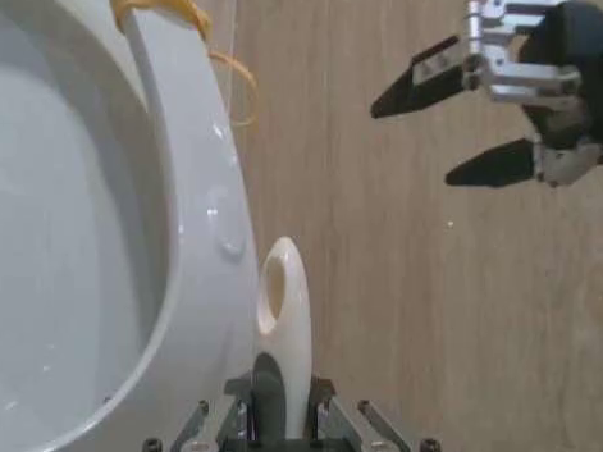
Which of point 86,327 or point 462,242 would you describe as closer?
point 86,327

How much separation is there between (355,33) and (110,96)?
48.6 cm

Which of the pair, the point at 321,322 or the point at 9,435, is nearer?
the point at 9,435

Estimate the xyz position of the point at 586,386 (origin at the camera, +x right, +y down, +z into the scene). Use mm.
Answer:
(304, 129, 465)

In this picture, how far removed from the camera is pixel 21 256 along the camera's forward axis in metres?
0.296

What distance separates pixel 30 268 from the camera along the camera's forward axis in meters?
0.299

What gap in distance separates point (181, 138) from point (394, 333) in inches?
15.34

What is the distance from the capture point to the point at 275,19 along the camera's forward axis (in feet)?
2.920

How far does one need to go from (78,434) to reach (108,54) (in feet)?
0.886

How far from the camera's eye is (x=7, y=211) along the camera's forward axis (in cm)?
29.6

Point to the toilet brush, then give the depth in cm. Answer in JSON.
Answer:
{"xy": [282, 334], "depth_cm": 16.4}

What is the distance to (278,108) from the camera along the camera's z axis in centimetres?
83.0

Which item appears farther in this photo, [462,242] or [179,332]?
[462,242]

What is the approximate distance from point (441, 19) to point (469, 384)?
40.1cm

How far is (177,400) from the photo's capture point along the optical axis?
28.0cm

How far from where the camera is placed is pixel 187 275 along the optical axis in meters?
0.292

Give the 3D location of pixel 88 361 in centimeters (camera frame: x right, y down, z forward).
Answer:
(-17.2, 8.2, 31.8)

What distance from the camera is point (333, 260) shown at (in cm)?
68.1
